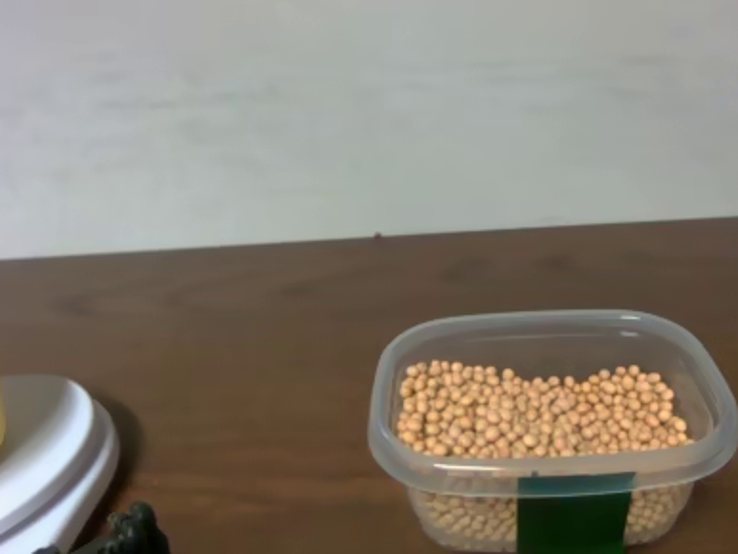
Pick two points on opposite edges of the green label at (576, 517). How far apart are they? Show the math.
True size ~ 4.7 cm
Edges: (519, 515), (626, 520)
Apparent size = sqrt((626 - 519)**2 + (520 - 515)**2) = 107 px
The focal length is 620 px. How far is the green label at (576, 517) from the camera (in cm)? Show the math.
Distance from the camera = focal length * true size / apparent size = 620 * 4.7 / 107 = 27.2 cm
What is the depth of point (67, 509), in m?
0.30
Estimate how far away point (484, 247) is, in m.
0.59
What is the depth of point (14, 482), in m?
0.29
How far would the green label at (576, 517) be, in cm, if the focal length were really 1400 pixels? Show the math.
Distance from the camera = focal length * true size / apparent size = 1400 * 4.7 / 107 = 61.5 cm
